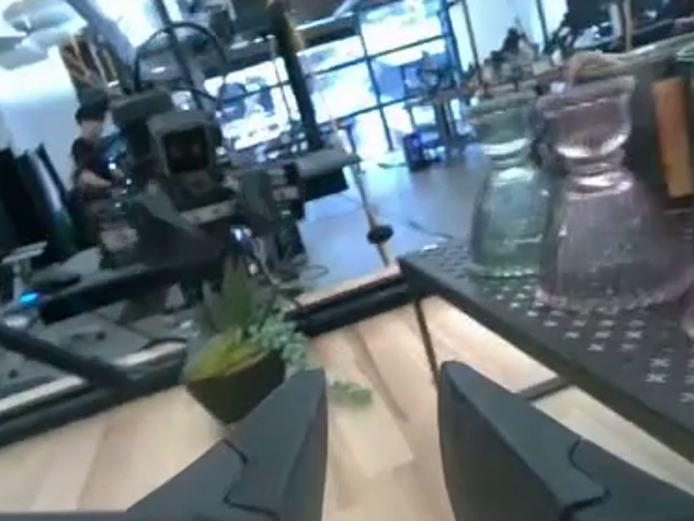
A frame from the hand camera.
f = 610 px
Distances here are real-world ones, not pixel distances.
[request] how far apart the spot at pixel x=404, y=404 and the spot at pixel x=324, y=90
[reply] approx. 4.790 meters
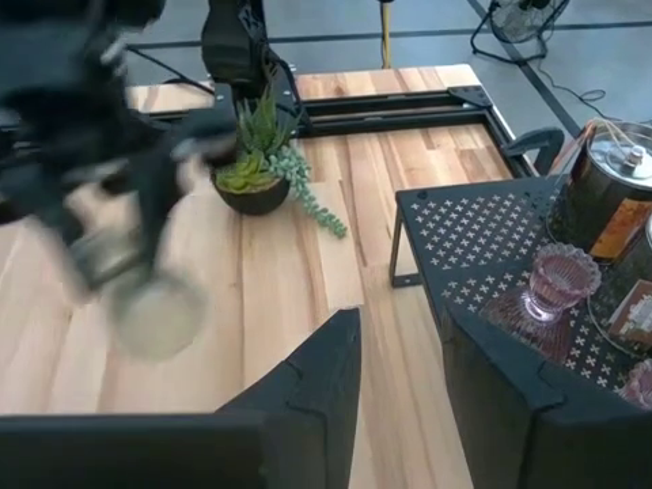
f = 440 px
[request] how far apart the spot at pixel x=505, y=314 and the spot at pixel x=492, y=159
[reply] approx. 0.392 meters
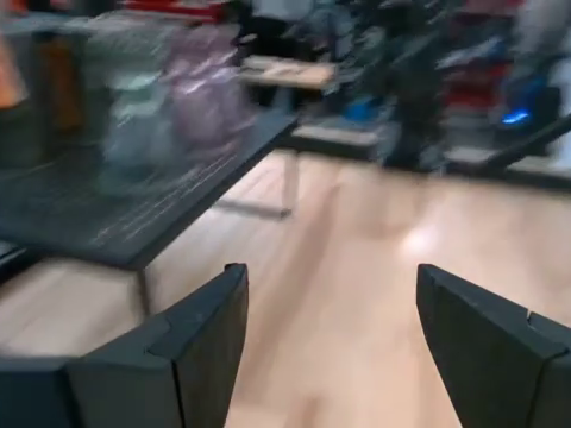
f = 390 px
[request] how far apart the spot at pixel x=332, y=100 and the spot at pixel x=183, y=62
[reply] approx. 2.058 meters
